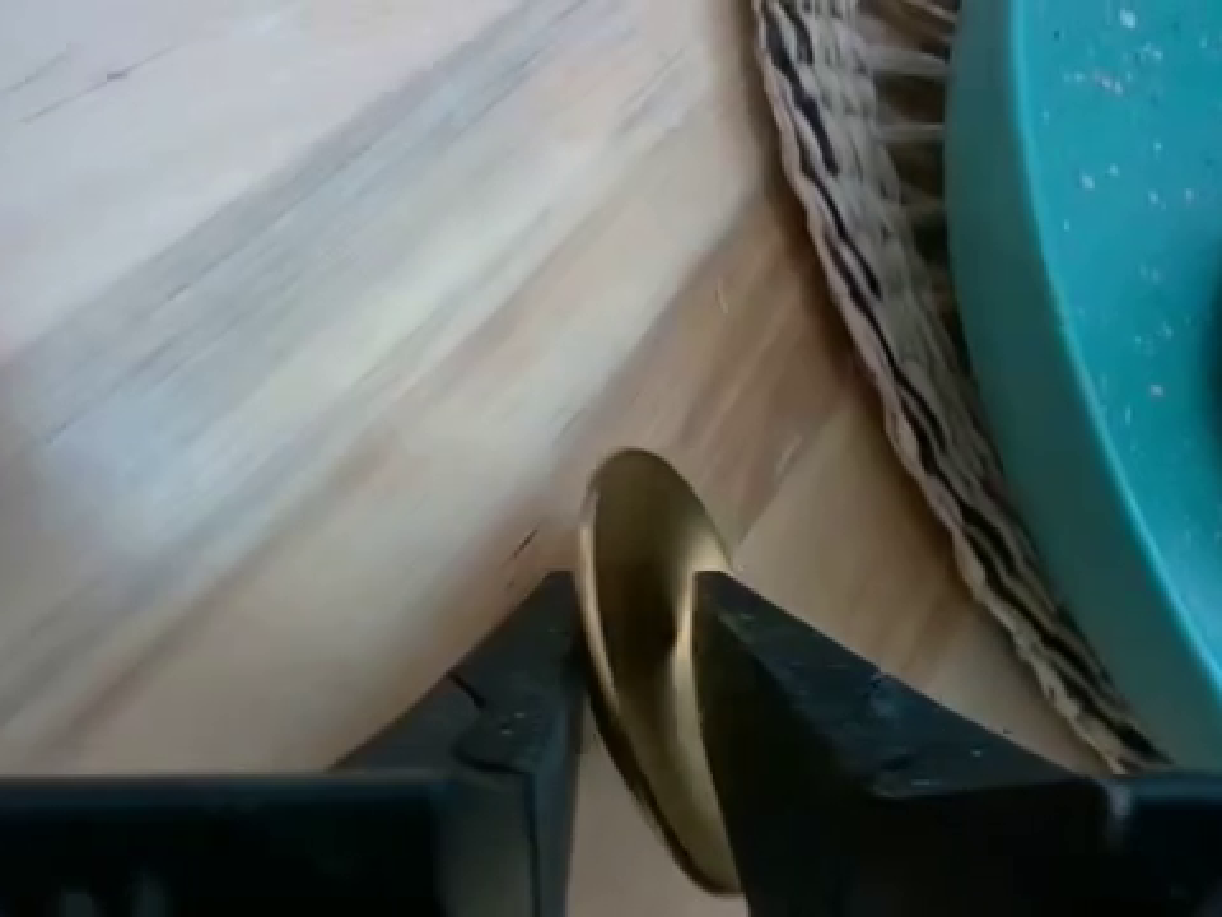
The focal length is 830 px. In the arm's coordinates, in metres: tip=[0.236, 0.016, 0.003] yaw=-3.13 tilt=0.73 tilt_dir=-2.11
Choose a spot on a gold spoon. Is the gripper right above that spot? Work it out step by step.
Gold spoon: at (650, 648)
Spot straight below the gripper: (606, 615)
Error right in the image ≈ -0.005 m, ignoring height (the point only appears right of the landing spot because of the viewpoint)
Error up in the image ≈ -0.006 m
Image right, in the arm's axes = (cos(yaw), sin(yaw)) = (cos(-3.13), sin(-3.13)) = (-1.000, -0.012)
Image up, in the arm's axes = (-sin(yaw), cos(yaw)) = (0.012, -1.000)
Move = error right × image right + error up × image up = -0.005 × (-1.000, -0.012) + (-0.006) × (0.012, -1.000) = (0.005, 0.006) m
Target = tip + move = (0.236, 0.016) + (0.005, 0.006) = (0.241, 0.022) m
Length of the move = √(0.005² + 0.006²) = 0.008 m
Lined up (within 0.02 m)? 0.008 < 0.02, so yes
